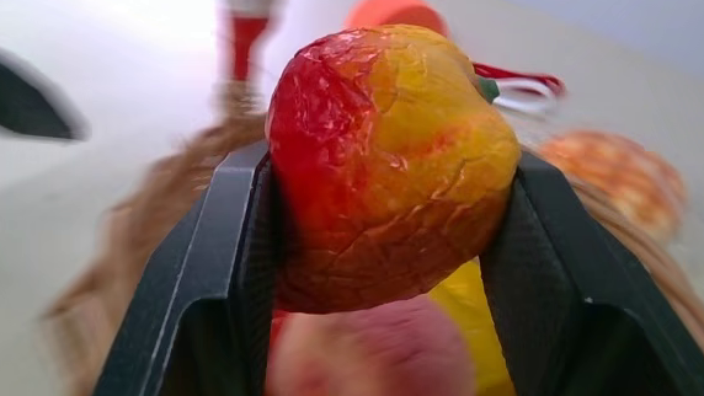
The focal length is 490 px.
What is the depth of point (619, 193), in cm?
31.0
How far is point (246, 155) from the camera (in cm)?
8.5
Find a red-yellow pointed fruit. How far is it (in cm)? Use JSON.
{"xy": [392, 169], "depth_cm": 7.1}
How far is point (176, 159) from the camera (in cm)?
20.3
